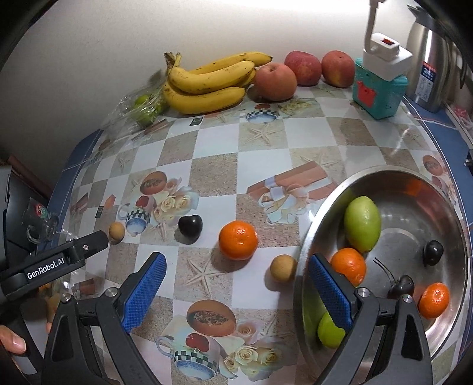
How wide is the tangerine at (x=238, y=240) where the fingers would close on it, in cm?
about 3.6 centimeters
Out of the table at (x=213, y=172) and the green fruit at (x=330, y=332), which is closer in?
the green fruit
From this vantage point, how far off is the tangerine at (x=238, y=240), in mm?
about 155 millimeters
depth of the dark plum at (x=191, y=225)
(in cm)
about 18.6 centimeters
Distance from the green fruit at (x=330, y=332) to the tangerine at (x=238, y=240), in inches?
about 4.4 inches
